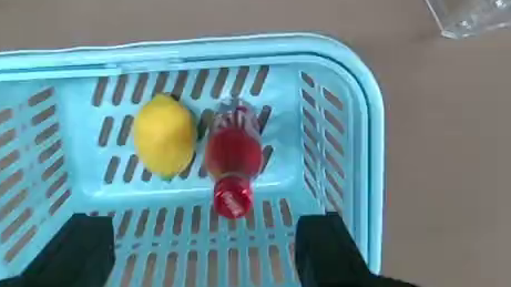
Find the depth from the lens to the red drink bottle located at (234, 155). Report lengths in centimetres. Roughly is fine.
34cm.
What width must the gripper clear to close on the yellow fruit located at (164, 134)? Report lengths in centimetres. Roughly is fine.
8cm.
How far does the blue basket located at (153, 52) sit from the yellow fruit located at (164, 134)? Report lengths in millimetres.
160mm.
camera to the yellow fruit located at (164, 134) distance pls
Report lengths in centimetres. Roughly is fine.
42cm.
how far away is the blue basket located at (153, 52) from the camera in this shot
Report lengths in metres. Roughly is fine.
0.28m.
